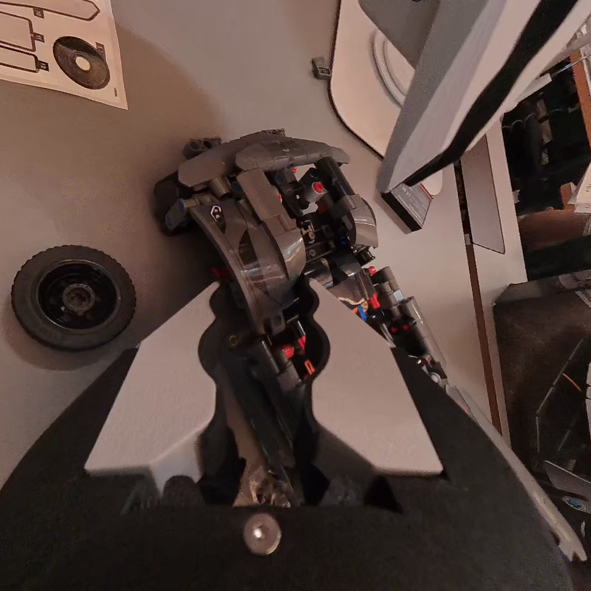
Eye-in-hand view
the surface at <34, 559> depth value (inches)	1.7
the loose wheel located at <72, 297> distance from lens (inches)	4.9
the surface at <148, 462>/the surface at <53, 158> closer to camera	surface at <148, 462>
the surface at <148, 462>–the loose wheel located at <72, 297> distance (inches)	3.8
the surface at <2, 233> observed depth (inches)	4.7
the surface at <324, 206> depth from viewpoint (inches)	6.8
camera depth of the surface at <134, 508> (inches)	2.1
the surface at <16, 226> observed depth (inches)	4.8
